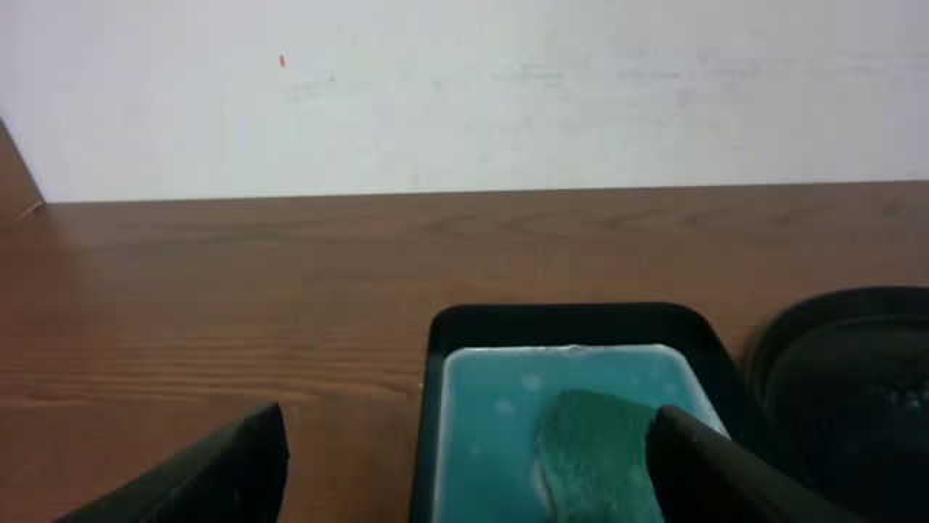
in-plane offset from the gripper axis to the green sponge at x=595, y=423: 0.073 metres to the right, 0.128 metres down
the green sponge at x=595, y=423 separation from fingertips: 0.196 metres
